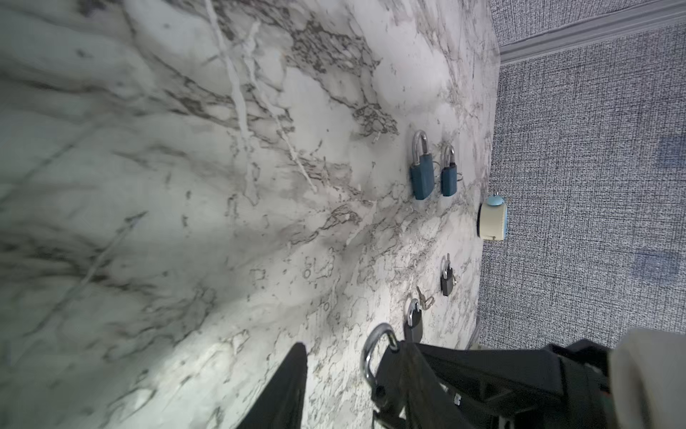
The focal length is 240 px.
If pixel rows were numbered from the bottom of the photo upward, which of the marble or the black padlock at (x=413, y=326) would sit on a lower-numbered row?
The black padlock
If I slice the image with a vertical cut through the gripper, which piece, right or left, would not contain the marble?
Right
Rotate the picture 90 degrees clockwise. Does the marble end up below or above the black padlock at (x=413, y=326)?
Above
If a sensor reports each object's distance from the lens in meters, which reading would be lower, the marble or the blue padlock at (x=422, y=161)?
The marble
